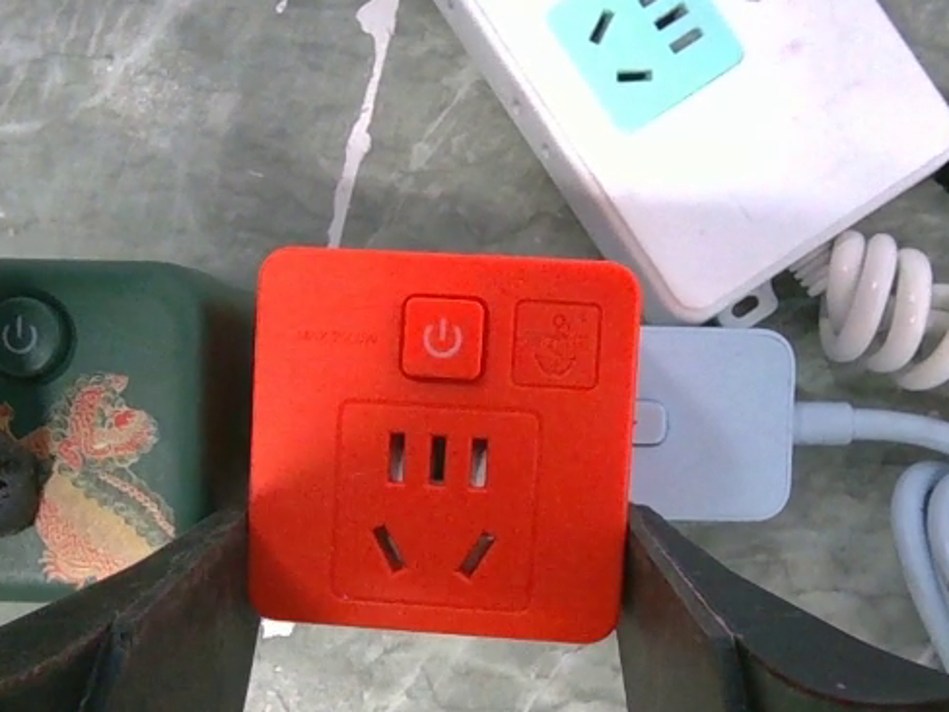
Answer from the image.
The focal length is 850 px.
(1) Calling sorted(objects, key=lambda o: o.y) on pixel coordinates with y pointing down, which is first, the red cube socket or the white power strip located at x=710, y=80?
Solution: The white power strip.
(2) A person stands across from the camera looking straight at it. To that person, is the white power strip on the right or left side of the red cube socket?
Solution: Left.
(3) If the arm picks up the white power strip and sets it down on the red cube socket, is its sideways motion in the image rightward?
Solution: No.
(4) Suppose a leash fixed at the camera lets a toy go as far as the white power strip at most. Could the toy get to the red cube socket?
Solution: Yes.
(5) Relative to the white power strip, does the red cube socket belong to the foreground or the background of the shot?
Solution: The foreground.
